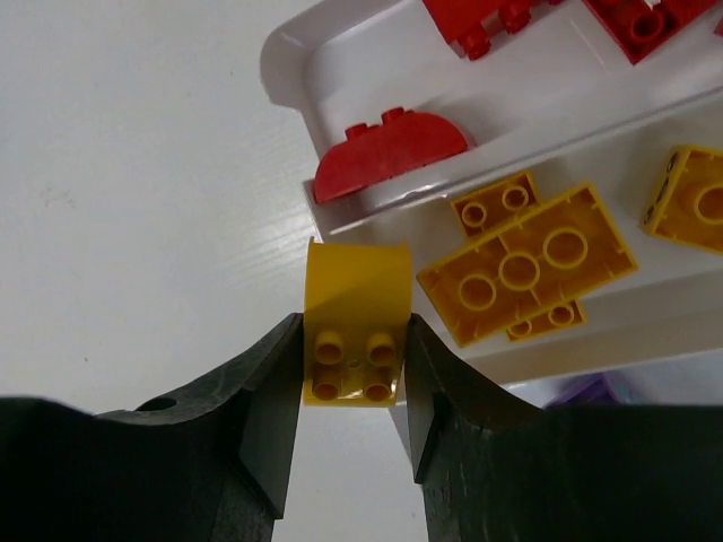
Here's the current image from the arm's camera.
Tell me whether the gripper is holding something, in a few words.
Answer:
Yes, it is.
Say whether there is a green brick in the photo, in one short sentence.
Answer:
No, there is no green brick in view.
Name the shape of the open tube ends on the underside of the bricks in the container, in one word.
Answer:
Round
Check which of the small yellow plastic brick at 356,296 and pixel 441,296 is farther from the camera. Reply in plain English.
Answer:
That's pixel 441,296.
